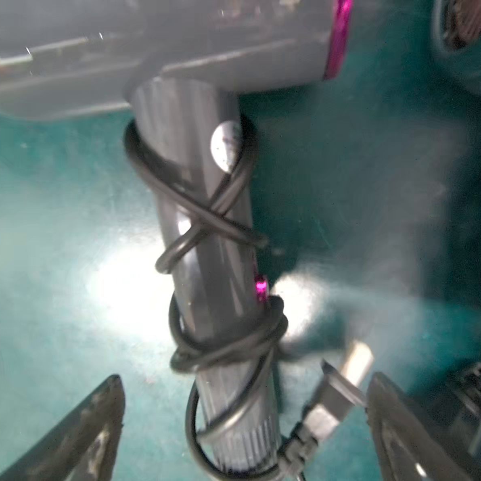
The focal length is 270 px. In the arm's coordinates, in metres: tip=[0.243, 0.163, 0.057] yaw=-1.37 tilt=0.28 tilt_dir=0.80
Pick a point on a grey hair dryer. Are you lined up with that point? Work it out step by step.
Grey hair dryer: pixel (97, 54)
Where the gripper would land: (247, 375)
Gap right in the picture ≈ -0.037 m
Gap up in the picture ≈ 0.097 m
Picture right, in the arm's axes = (cos(yaw), sin(yaw)) = (cos(-1.37), sin(-1.37)) = (0.199, -0.980)
Picture up, in the arm's axes = (-sin(yaw), cos(yaw)) = (0.980, 0.199)
Move = gap right × picture right + gap up × picture up = -0.037 × (0.199, -0.980) + 0.097 × (0.980, 0.199) = (0.088, 0.056) m
Goal = tip + move = (0.243, 0.163) + (0.088, 0.056) = (0.331, 0.219) m
Length of the move = √(0.088² + 0.056²) = 0.104 m
Lined up (within 0.02 m)? 0.104 ≥ 0.02, so no
